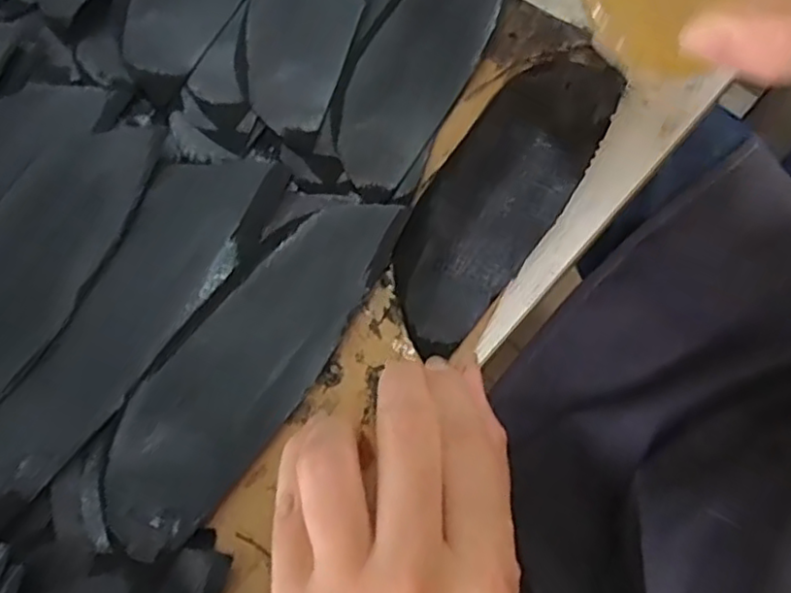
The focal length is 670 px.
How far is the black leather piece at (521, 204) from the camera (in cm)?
26.2
